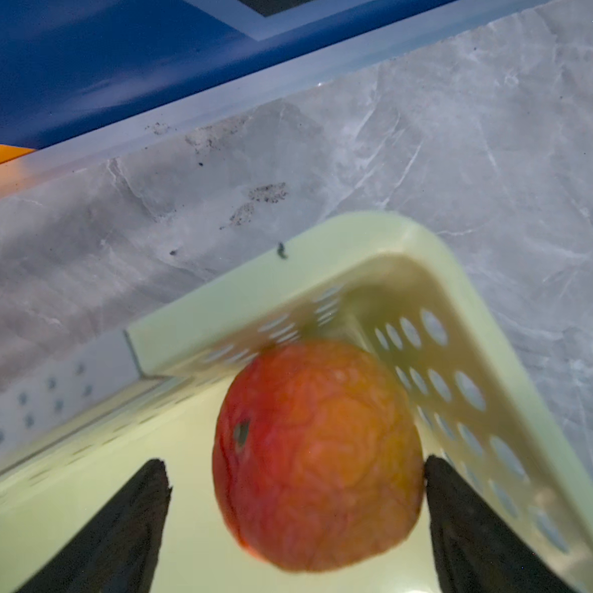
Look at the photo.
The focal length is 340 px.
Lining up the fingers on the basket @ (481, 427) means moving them 4.3 cm right and 2.5 cm up.
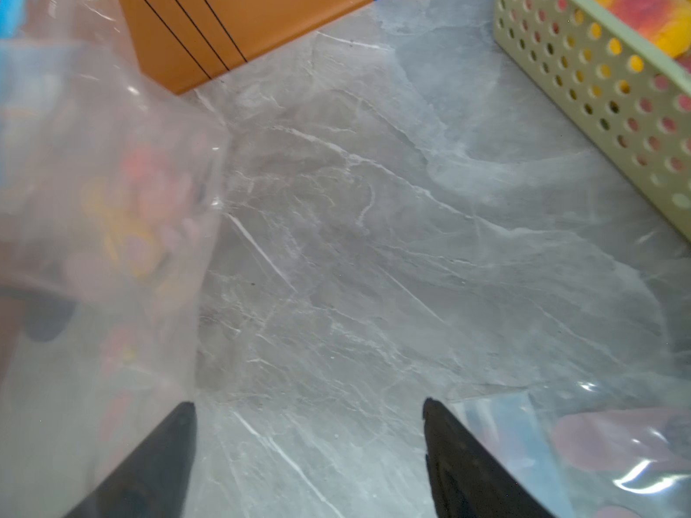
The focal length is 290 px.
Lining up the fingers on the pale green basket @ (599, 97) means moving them 18.0 cm right and 8.6 cm up.
